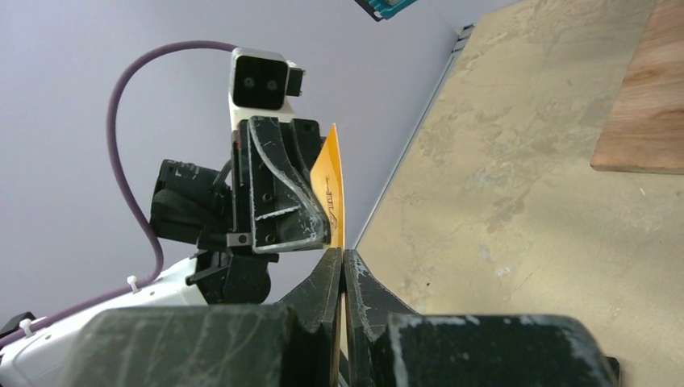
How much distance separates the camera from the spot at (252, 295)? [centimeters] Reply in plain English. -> 34.4 cm from the camera.
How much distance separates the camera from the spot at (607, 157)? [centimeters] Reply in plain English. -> 36.2 cm from the camera.
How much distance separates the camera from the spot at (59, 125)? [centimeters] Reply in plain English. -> 53.0 cm from the camera.
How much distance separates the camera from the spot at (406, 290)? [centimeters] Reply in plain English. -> 54.1 cm from the camera.
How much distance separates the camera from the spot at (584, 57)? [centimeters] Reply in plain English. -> 45.7 cm from the camera.
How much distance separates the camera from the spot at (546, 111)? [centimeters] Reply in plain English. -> 47.0 cm from the camera.
